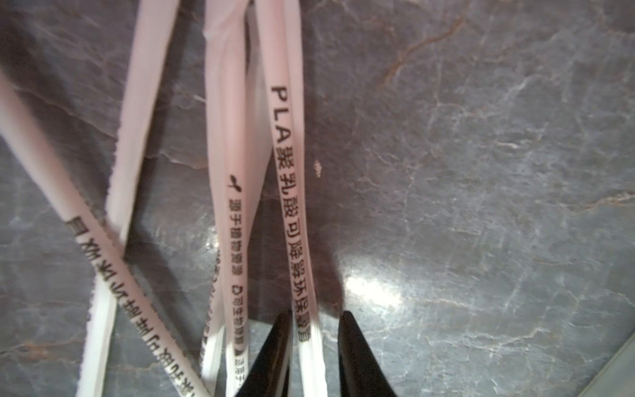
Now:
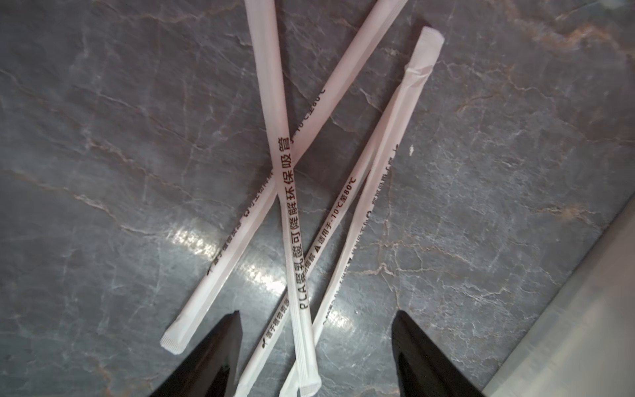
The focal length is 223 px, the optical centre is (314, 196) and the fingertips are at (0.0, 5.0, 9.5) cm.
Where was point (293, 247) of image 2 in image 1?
[155, 355]
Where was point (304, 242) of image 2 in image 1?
[188, 333]
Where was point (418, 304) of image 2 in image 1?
[395, 370]
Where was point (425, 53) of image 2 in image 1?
out of view
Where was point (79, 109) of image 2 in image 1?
out of view
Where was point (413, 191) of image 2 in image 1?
[341, 227]
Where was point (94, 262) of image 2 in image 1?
out of view
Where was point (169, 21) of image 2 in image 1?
out of view
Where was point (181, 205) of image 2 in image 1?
[19, 315]
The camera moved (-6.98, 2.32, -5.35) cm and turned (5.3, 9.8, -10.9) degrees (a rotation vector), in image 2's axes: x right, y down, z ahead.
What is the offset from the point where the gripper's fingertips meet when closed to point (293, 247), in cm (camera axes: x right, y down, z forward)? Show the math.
Same point in image 1: (155, 355)
Lens distortion: small
With the camera's turn undone = (155, 355) rotated by (-5.3, -9.8, 10.9) degrees = (33, 375)
Shift in x = 33 - 293 = -260 px
Pixels from centre = 33 - 314 = -281 px
Depth = (focal length * move right - pixels from centre * move ahead) / shift = (223 * (-6.98) - (-281) * (-5.35)) / (-260) = (-1556.54 - 1503.35) / (-260) = -3059.89 / (-260) = 11.8 cm
Right of the camera ≈ -1.1 cm
Down from the camera ≈ 2.5 cm
From the fingertips = (right, down, depth) - fingertips = (-1.1, 2.5, 11.8) - (0.0, 5.0, 9.5) = (-1.1, -2.5, 2.3) cm
Is that point where the fingertips would close? no
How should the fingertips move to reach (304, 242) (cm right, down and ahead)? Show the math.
Same point in image 1: (188, 333)
Lens distortion: small
With the camera's turn undone = (188, 333) rotated by (-5.3, -9.8, 10.9) degrees = (88, 349)
Shift in x = 88 - 304 = -216 px
Pixels from centre = 88 - 314 = -226 px
Depth = (focal length * move right - pixels from centre * move ahead) / shift = (223 * (-6.98) - (-226) * (-5.35)) / (-216) = (-1556.54 - 1209.1) / (-216) = -2765.64 / (-216) = 12.8 cm
Right of the camera ≈ -0.6 cm
Down from the camera ≈ 2.4 cm
From the fingertips = (right, down, depth) - fingertips = (-0.6, 2.4, 12.8) - (0.0, 5.0, 9.5) = (-0.6, -2.6, 3.3) cm
Is that point where the fingertips would close? no
